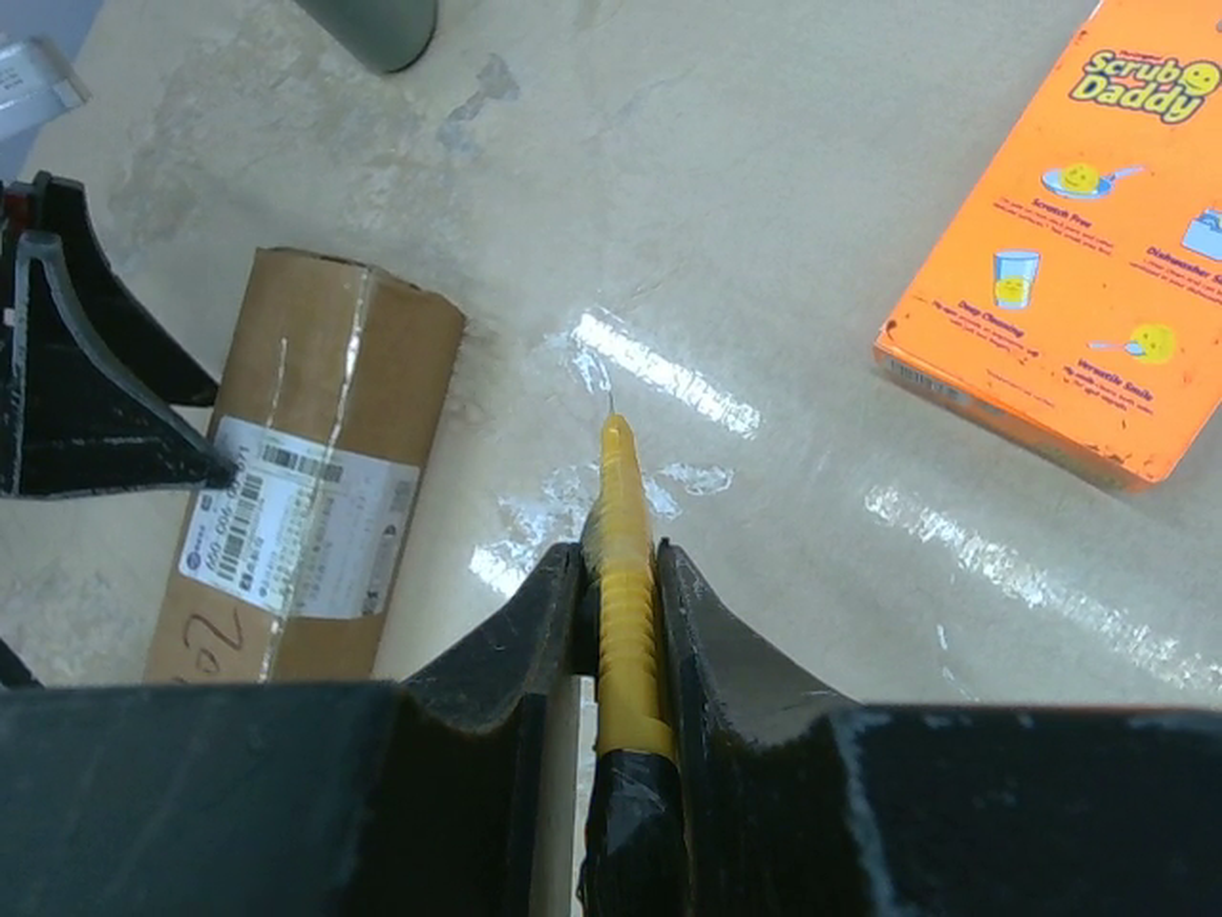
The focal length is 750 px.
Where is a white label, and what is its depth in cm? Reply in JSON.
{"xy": [302, 535], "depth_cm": 32.1}
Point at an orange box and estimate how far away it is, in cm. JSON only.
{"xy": [1058, 319], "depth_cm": 25.4}
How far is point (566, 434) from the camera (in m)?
0.362
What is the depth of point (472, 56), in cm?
41.0
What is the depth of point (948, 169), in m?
0.315
